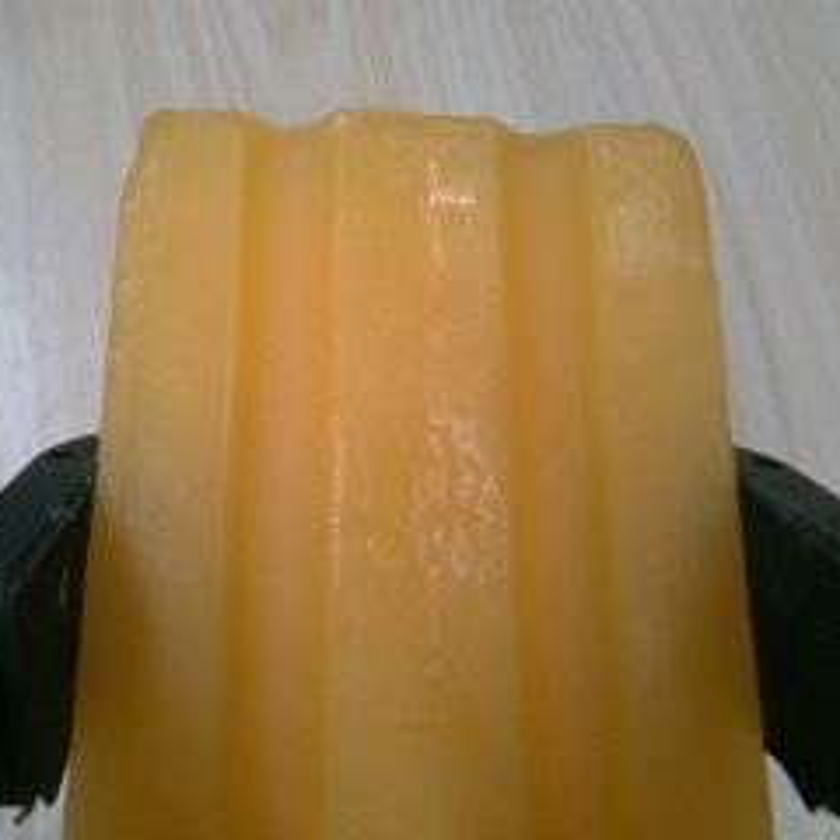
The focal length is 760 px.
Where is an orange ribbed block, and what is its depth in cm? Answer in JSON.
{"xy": [414, 621], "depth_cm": 7.6}
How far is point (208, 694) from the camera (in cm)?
7.6
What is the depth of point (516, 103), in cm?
25.0
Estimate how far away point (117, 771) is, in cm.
7.5
